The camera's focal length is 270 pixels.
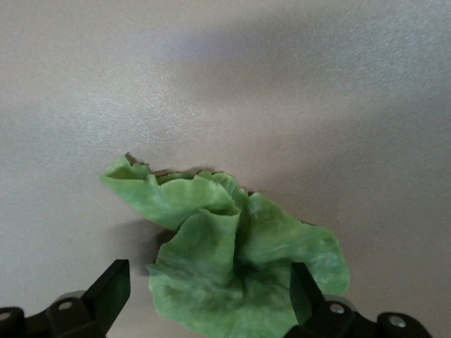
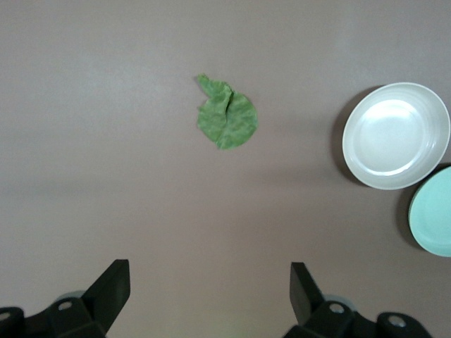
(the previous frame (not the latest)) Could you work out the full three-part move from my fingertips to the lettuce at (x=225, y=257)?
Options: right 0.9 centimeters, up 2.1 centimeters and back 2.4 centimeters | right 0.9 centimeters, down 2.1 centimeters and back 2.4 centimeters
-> right 0.9 centimeters, up 2.1 centimeters and back 2.4 centimeters
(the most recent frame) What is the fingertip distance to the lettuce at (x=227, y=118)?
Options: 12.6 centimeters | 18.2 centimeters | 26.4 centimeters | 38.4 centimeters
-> 38.4 centimeters
